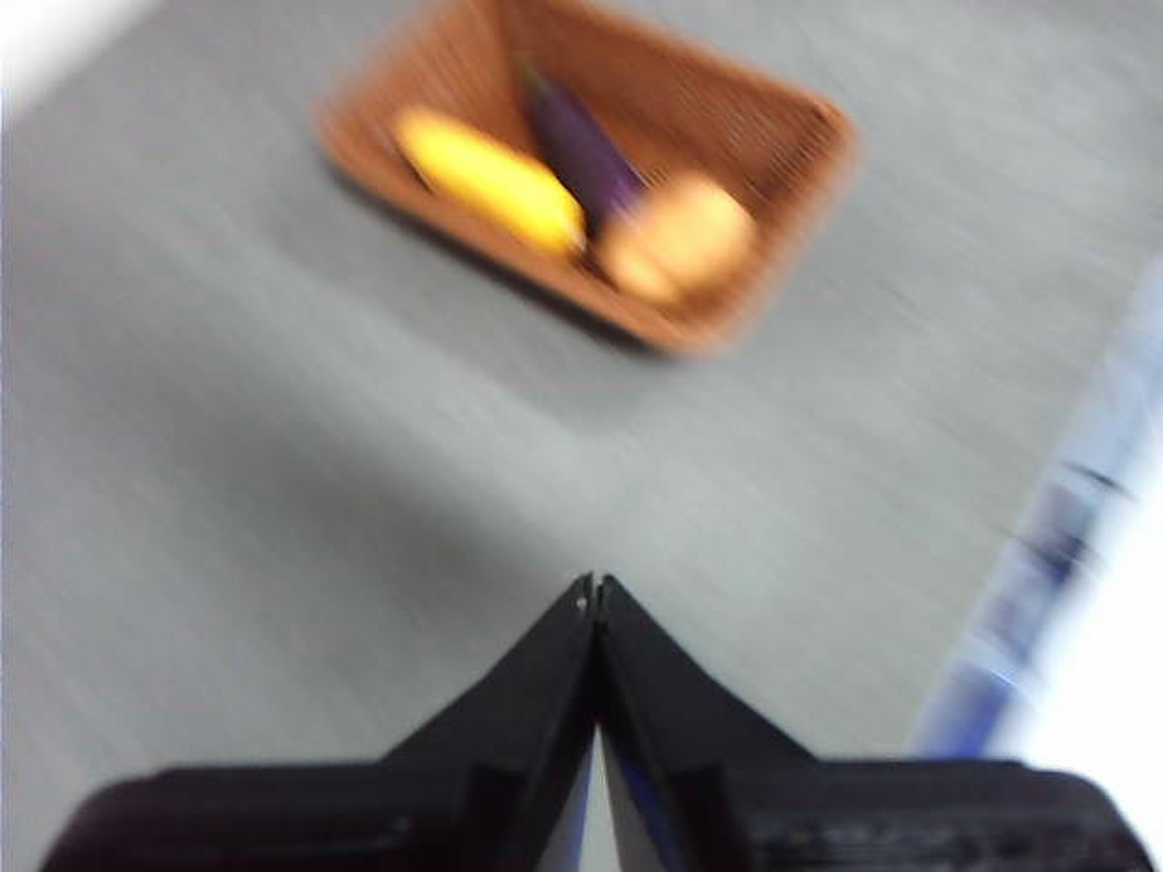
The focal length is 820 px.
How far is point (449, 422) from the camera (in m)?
0.499
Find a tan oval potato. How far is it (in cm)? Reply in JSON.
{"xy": [687, 235], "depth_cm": 50.6}
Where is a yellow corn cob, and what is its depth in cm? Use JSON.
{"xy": [469, 168], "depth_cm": 52.3}
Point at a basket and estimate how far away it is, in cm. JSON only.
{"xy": [680, 108], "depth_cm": 54.6}
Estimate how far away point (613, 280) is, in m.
0.505
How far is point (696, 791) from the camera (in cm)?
6.5
